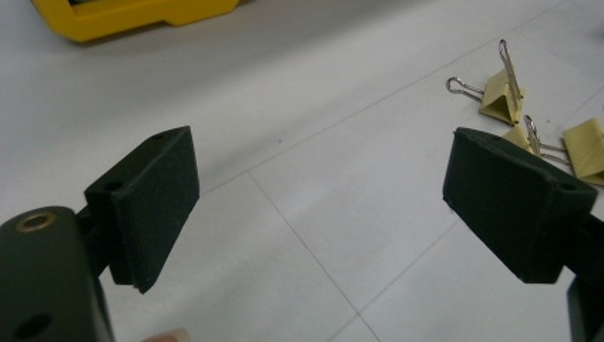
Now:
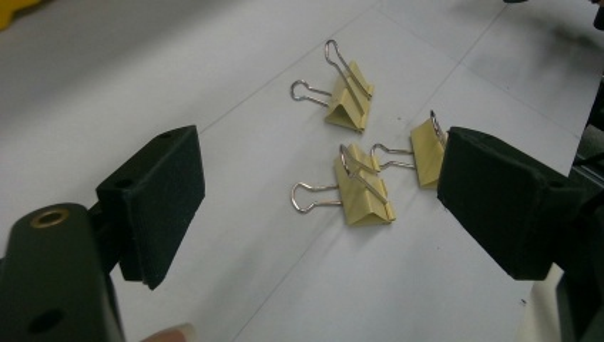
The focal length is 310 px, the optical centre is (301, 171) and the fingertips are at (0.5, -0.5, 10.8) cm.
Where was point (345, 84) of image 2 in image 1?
[507, 80]
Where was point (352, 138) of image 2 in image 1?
[505, 129]
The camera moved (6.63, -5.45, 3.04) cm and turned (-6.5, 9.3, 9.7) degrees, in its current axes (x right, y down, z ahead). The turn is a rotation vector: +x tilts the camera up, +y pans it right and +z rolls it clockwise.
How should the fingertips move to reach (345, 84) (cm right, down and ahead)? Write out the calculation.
Same point in image 1: (507, 80)
Lens distortion: small
Corrected for the turn = (507, 80) rotated by (6.5, -9.3, -9.7) degrees = (429, 22)
Shift in x = 429 - 345 = 84 px
Pixels from centre = 429 - 301 = 128 px
Depth = (focal length * move right - pixels from centre * move ahead) / shift = (310 * 6.63 - 128 * 3.04) / 84 = (2055.3 - 389.12) / 84 = 1666.18 / 84 = 19.8 cm
Right of the camera = (x - centre x) * depth / focal length = (345 - 301) * 19.8 / 310 = 2.8 cm
Down from the camera = (y - centre y) * depth / focal length = (84 - 171) * 19.8 / 310 = -5.6 cm
From the fingertips = (right, down, depth) - fingertips = (2.8, -5.6, 19.8) - (0.5, -0.5, 10.8) = (2.3, -5.1, 9.0) cm
Would closing now pinch that exact spot? no
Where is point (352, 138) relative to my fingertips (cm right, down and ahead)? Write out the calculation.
Same point in image 1: (505, 129)
Lens distortion: small
Corrected for the turn = (505, 129) rotated by (6.5, -9.3, -9.7) degrees = (432, 70)
Shift in x = 432 - 352 = 80 px
Pixels from centre = 432 - 301 = 131 px
Depth = (focal length * move right - pixels from centre * move ahead) / shift = (310 * 6.63 - 131 * 3.04) / 80 = (2055.3 - 398.24) / 80 = 1657.06 / 80 = 20.7 cm
Right of the camera = (x - centre x) * depth / focal length = (352 - 301) * 20.7 / 310 = 3.4 cm
Down from the camera = (y - centre y) * depth / focal length = (138 - 171) * 20.7 / 310 = -2.2 cm
From the fingertips = (right, down, depth) - fingertips = (3.4, -2.2, 20.7) - (0.5, -0.5, 10.8) = (2.9, -1.7, 9.9) cm
Would closing now pinch that exact spot? no
